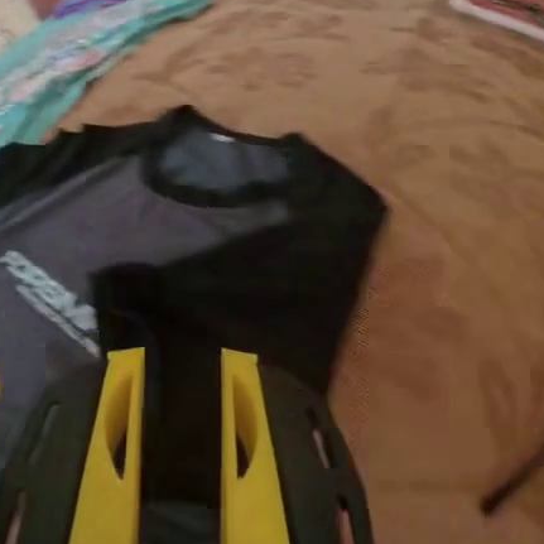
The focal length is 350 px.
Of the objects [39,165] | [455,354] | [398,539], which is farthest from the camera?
[39,165]

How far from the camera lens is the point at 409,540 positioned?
0.19 meters

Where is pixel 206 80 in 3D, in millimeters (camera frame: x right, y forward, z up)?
(-94, 585, 339)

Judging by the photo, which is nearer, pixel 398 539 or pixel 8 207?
pixel 398 539

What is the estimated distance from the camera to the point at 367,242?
1.087 feet

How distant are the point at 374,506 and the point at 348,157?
0.36 m

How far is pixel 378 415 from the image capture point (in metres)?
0.25

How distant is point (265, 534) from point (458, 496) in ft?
0.75

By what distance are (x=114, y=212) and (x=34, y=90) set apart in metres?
0.64

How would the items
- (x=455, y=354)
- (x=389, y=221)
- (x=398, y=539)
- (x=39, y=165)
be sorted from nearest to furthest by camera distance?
(x=398, y=539)
(x=455, y=354)
(x=389, y=221)
(x=39, y=165)

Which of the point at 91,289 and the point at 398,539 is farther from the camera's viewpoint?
the point at 91,289

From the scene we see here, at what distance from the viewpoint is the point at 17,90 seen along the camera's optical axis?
2.527 ft

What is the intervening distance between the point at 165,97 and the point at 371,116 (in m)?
0.33

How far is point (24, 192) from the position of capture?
448mm

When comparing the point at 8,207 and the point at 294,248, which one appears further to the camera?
the point at 8,207

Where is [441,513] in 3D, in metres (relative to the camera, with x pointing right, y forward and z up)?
(0.131, 0.203, -0.154)

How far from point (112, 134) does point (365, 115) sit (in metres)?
0.36

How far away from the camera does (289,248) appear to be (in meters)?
0.34

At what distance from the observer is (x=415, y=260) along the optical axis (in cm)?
32.9

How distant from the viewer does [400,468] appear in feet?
0.74

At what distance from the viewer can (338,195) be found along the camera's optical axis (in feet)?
1.20

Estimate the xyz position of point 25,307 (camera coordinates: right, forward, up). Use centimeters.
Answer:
(-27.0, 32.8, -2.8)

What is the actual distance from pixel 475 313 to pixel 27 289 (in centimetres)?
46.0
